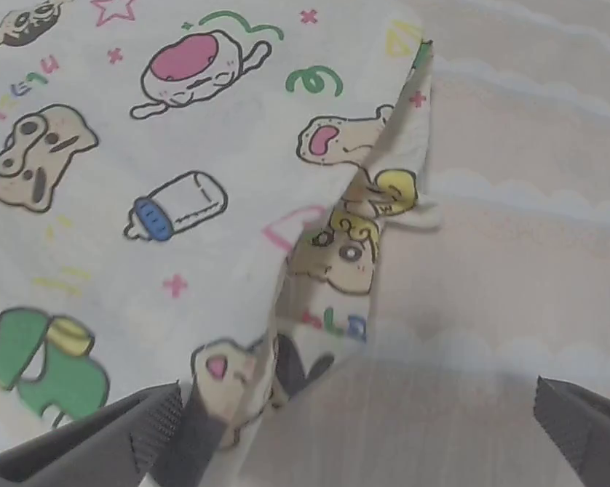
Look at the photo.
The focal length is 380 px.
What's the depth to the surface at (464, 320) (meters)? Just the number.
0.138
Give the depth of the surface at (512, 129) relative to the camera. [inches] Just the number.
6.8
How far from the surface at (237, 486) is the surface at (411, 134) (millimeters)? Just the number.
156
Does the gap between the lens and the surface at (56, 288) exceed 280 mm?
No.
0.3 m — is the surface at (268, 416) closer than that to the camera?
Yes.
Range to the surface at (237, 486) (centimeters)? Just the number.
11.8
